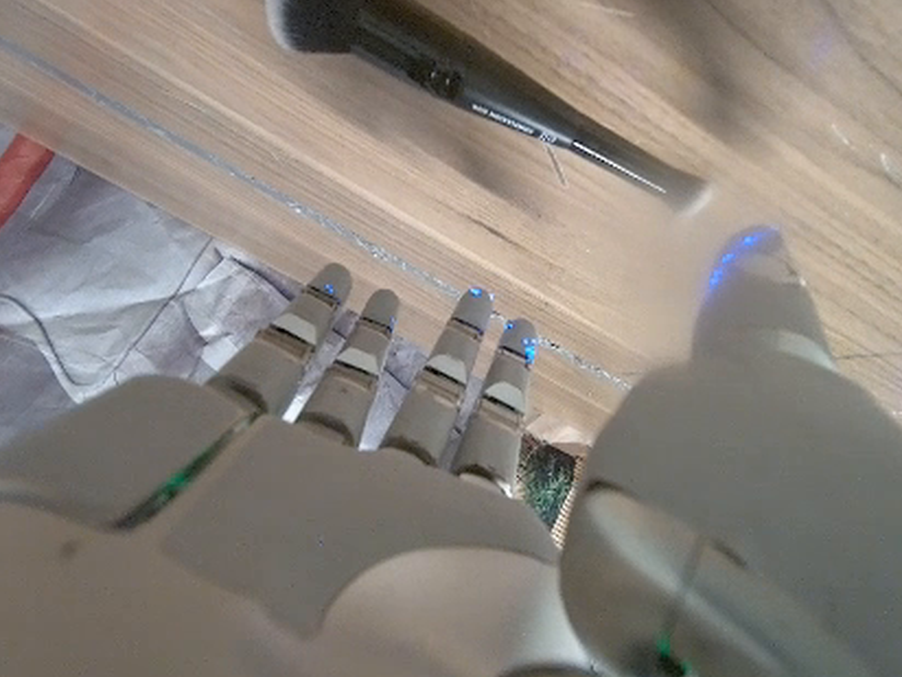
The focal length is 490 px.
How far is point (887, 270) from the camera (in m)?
0.163
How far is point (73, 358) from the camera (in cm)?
53.0
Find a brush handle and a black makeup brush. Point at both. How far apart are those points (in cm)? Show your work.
Brush handle: pixel (408, 42), depth ~ 15.1 cm
Black makeup brush: pixel (333, 12), depth ~ 15.1 cm
Difference across the image ~ 2.5 cm
Depth difference = 15.1 - 15.1 = 0.0 cm
Distance = sqrt(difference across the image**2 + depth difference**2) = sqrt(2.5**2 + 0.0**2) = 2.5 cm
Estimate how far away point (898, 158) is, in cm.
12.6
